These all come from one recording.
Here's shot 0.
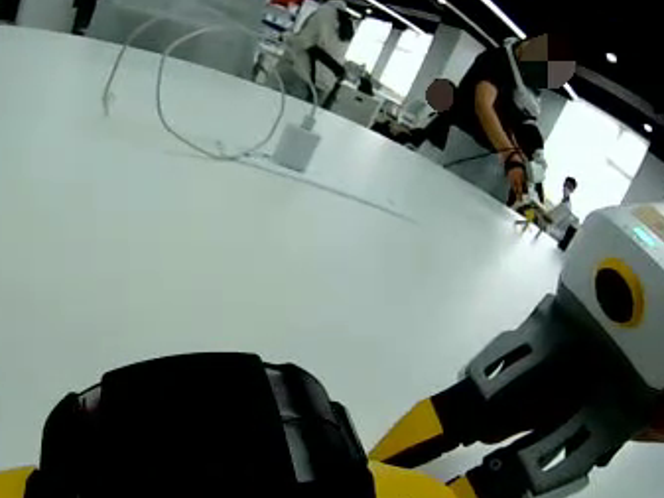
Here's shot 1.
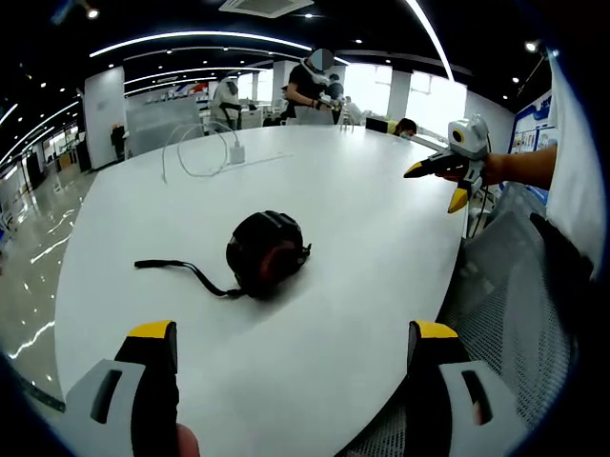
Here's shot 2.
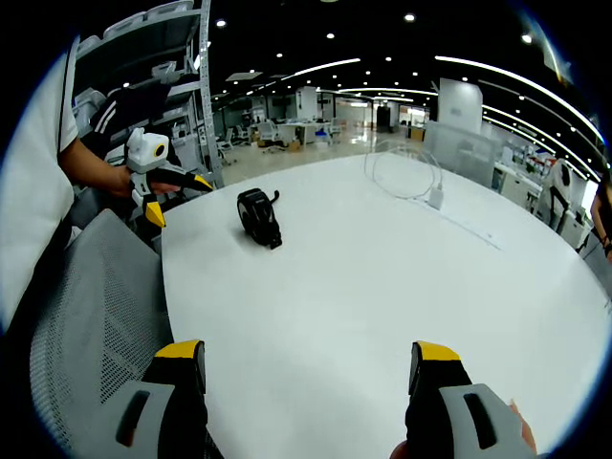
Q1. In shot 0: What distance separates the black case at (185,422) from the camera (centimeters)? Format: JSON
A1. {"answer_cm": 7.5}

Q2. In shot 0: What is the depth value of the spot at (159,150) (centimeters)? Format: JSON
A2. {"answer_cm": 38.4}

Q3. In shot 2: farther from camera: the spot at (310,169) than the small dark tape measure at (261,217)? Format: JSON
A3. {"answer": true}

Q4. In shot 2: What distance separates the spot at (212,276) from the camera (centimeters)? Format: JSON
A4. {"answer_cm": 28.3}

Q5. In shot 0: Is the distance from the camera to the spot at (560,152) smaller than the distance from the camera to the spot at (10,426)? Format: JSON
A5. {"answer": false}

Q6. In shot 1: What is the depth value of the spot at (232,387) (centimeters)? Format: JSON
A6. {"answer_cm": 13.9}

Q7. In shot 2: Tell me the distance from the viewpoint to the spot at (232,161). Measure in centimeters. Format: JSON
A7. {"answer_cm": 375.0}

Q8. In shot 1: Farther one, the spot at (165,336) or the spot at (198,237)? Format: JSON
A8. {"answer": "spot at (198,237)"}

